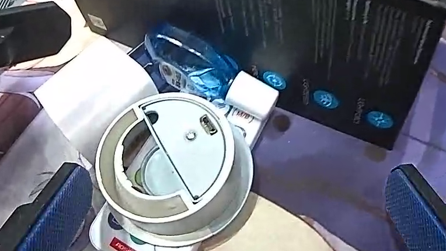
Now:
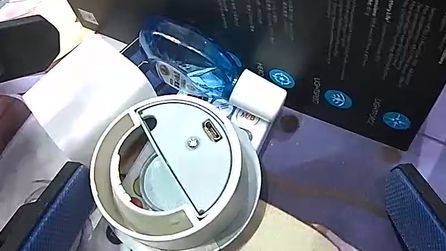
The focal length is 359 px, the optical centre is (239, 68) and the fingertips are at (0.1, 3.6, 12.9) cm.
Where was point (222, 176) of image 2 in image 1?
[216, 166]
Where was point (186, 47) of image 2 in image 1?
[187, 50]
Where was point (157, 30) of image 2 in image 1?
[162, 34]
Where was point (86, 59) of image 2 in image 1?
[95, 59]
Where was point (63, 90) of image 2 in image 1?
[72, 88]
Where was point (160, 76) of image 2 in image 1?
[163, 76]
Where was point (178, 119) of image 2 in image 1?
[178, 114]
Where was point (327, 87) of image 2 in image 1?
[315, 88]
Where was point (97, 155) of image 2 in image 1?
[103, 145]
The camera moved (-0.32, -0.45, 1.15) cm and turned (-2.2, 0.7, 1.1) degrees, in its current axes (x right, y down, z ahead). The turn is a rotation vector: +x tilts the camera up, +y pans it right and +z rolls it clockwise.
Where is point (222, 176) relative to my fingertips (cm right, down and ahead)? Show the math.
In image 1: (216, 166)
Lens distortion: small
With the camera's turn undone = (216, 166) rotated by (2.2, -0.7, -1.1) degrees = (214, 152)
Disparity in y = 152 − 176 = -24 px
Pixels from centre = 152 − 68 = 84 px
Depth = (focal length × move down − pixels from centre × move ahead) ÷ disparity = (359 × (-0.45) − 84 × 1.15) ÷ (-24) = (-161.55 − 96.6) ÷ (-24) = -258.15 ÷ (-24) = 10.8 cm
Right of the camera ≈ -0.5 cm
Down from the camera ≈ 3.4 cm
From the fingertips = (right, down, depth) − fingertips = (-0.5, 3.4, 10.8) − (0.1, 3.6, 12.9) = (-0.6, -0.2, -2.1) cm
Between the fingers? yes
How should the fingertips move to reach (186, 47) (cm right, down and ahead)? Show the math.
In image 1: (187, 50)
Lens distortion: small
With the camera's turn undone = (187, 50) rotated by (2.2, -0.7, -1.1) degrees = (182, 37)
Disparity in y = 37 − 47 = -10 px
Pixels from centre = 37 − 68 = -31 px
Depth = (focal length × move down − pixels from centre × move ahead) ÷ disparity = (359 × (-0.45) − (-31) × 1.15) ÷ (-10) = (-161.55 − (-35.65)) ÷ (-10) = -125.9 ÷ (-10) = 12.6 cm
Right of the camera = (x − centre x) × depth ÷ focal length = (186 − 239) × 12.6 ÷ 359 = -1.9 cm
Down from the camera = (y − centre y) × depth ÷ focal length = (47 − 68) × 12.6 ÷ 359 = -0.7 cm
From the fingertips = (right, down, depth) − fingertips = (-1.9, -0.7, 12.6) − (0.1, 3.6, 12.9) = (-2.0, -4.3, -0.3) cm
Between the fingers? no
